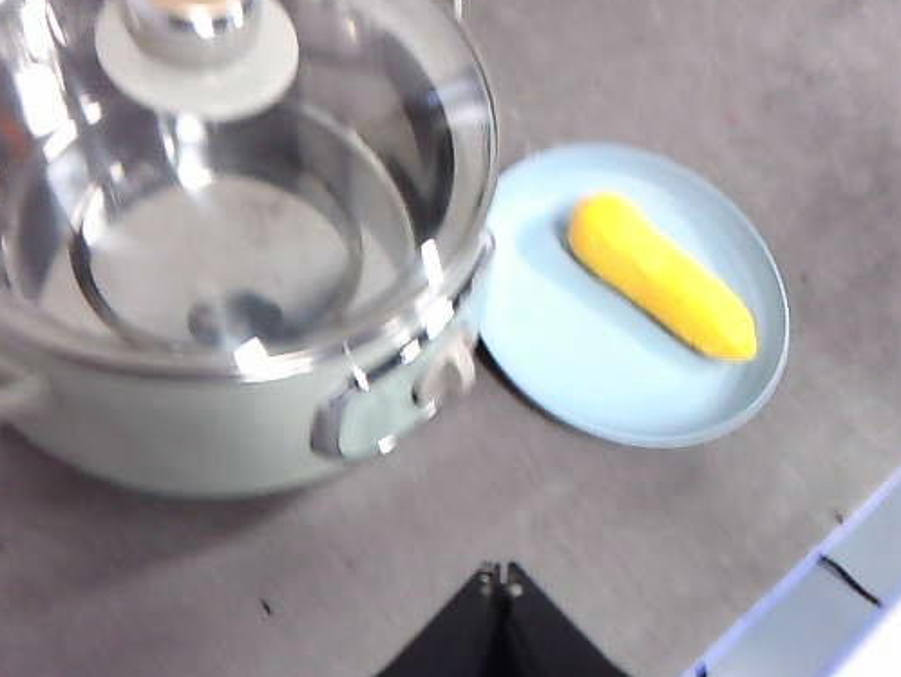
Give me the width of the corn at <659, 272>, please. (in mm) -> 41 mm
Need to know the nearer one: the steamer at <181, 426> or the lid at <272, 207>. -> The steamer
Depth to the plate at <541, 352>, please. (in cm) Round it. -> 47 cm
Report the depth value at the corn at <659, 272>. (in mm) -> 470 mm
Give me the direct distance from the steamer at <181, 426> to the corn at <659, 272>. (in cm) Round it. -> 28 cm
